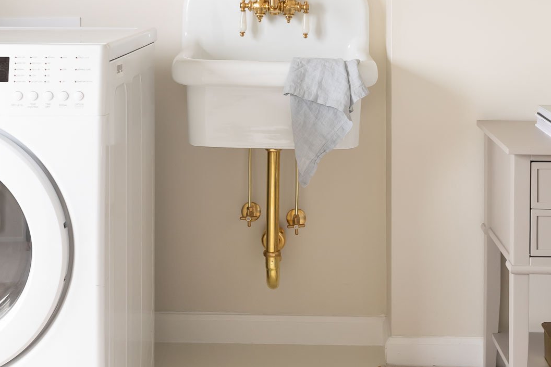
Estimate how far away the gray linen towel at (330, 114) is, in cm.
178.8
